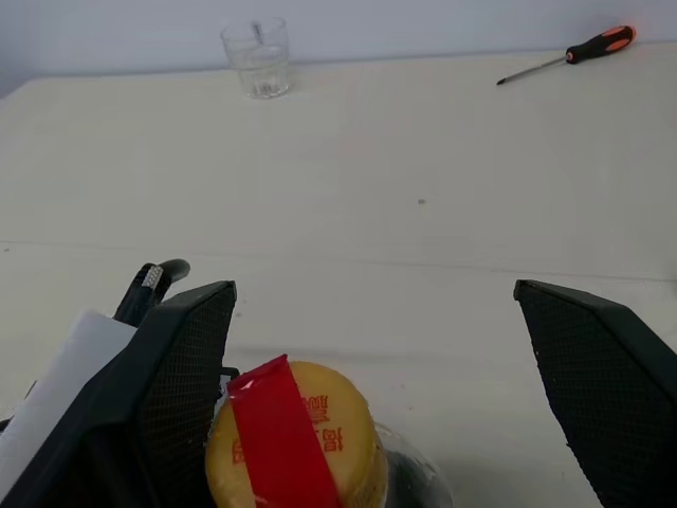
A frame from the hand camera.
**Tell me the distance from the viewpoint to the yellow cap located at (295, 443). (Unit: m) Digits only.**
0.078

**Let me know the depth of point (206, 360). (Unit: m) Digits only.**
0.082

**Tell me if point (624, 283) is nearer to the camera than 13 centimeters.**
No

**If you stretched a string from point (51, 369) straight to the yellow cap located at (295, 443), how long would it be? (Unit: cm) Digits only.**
5.6

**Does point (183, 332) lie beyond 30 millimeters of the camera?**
Yes

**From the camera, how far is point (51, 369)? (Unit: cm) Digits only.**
9.0

